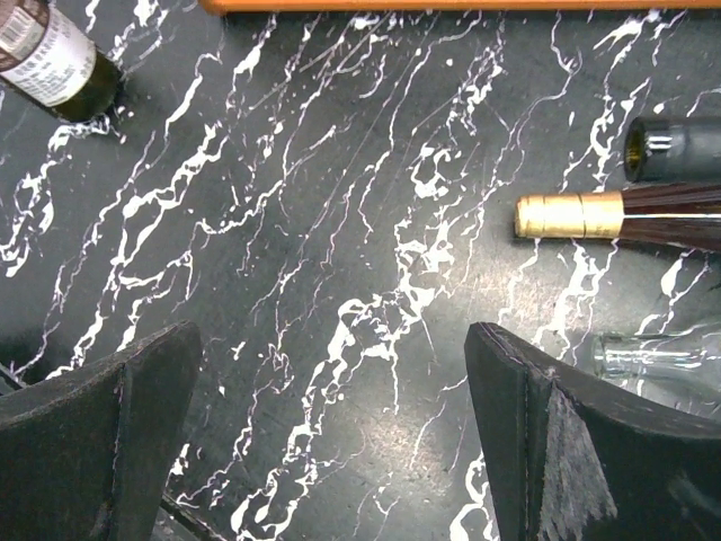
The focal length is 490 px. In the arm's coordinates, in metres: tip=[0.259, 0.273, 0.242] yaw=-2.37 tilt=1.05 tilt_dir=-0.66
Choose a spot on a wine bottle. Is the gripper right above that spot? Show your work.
Wine bottle: at (11, 34)
Spot straight below the gripper: (414, 344)
Gap right in the image ≈ -0.259 m
Gap up in the image ≈ 0.213 m
Image right, in the arm's axes = (cos(yaw), sin(yaw)) = (cos(-2.37), sin(-2.37)) = (-0.717, -0.697)
Image up, in the arm's axes = (-sin(yaw), cos(yaw)) = (0.697, -0.717)
Move = gap right × image right + gap up × image up = -0.259 × (-0.717, -0.697) + 0.213 × (0.697, -0.717) = (0.334, 0.028) m
New position = tip + move = (0.259, 0.273) + (0.334, 0.028) = (0.593, 0.301) m
Distance to move = √(0.334² + 0.028²) = 0.335 m
Lined up (within 0.02 m)? 0.335 ≥ 0.02, so no
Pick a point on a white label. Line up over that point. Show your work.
White label: at (51, 76)
Spot straight below the gripper: (414, 344)
Gap right in the image ≈ -0.265 m
Gap up in the image ≈ 0.206 m
Image right, in the arm's axes = (cos(yaw), sin(yaw)) = (cos(-2.37), sin(-2.37)) = (-0.717, -0.697)
Image up, in the arm's axes = (-sin(yaw), cos(yaw)) = (0.697, -0.717)
Move = gap right × image right + gap up × image up = -0.265 × (-0.717, -0.697) + 0.206 × (0.697, -0.717) = (0.334, 0.037) m
New position = tip + move = (0.259, 0.273) + (0.334, 0.037) = (0.593, 0.310) m
Distance to move = √(0.334² + 0.037²) = 0.336 m
Lined up before the move (within 0.02 m)? 0.336 ≥ 0.02, so no
